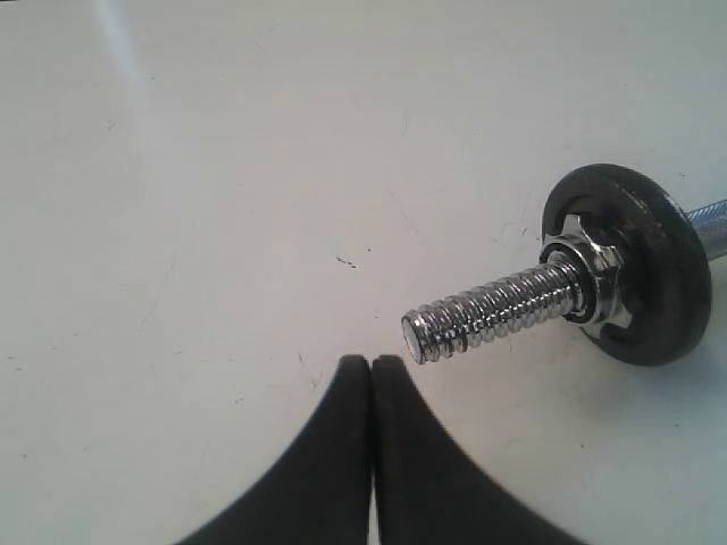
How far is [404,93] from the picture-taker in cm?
45.5

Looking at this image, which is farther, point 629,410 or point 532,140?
point 532,140

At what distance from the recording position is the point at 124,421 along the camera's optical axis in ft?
0.865

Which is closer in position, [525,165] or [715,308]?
[715,308]

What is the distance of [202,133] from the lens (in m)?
0.430

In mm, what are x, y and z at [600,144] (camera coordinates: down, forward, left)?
(-71, 388, -164)

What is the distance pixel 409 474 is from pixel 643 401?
0.219m

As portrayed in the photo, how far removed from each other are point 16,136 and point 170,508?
338 millimetres

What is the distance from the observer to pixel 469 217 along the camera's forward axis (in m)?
0.342

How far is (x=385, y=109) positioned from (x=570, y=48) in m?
0.180

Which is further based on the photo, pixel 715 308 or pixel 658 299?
pixel 715 308

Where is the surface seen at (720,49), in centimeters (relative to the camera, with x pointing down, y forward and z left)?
(-16.4, 46.8, -29.8)

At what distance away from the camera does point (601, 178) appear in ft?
0.773

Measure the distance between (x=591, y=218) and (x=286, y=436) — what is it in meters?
0.164

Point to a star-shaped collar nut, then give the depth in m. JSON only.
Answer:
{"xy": [592, 275], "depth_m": 0.230}

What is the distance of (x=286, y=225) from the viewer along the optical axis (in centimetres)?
34.9

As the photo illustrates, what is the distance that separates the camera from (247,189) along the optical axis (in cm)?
37.7

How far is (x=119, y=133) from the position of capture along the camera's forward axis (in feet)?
1.426
